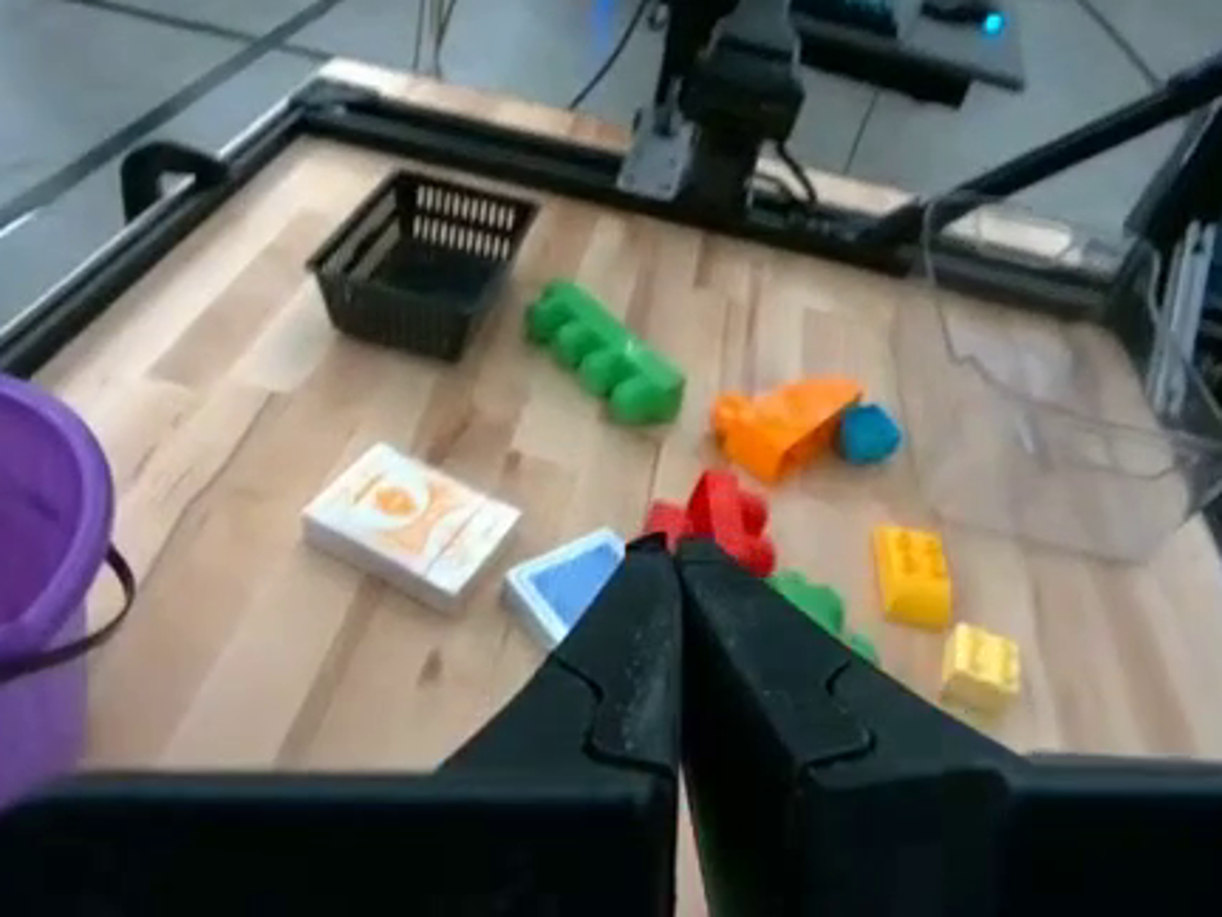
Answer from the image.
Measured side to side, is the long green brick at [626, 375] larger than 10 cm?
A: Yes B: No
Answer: B
